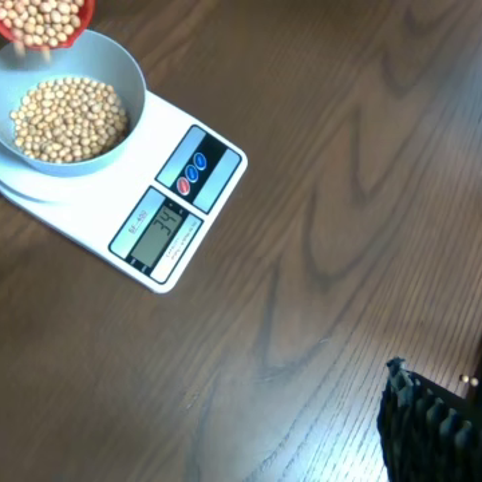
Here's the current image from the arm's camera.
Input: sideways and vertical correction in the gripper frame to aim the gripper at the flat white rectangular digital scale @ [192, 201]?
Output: 0.01 m right, then 0.06 m down
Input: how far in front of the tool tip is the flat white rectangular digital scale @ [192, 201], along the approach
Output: 0.28 m
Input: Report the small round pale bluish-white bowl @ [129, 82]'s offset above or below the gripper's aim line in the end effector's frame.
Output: 0.03 m up
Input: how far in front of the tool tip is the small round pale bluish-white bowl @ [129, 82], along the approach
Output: 0.30 m
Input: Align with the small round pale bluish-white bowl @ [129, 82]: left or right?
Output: Left
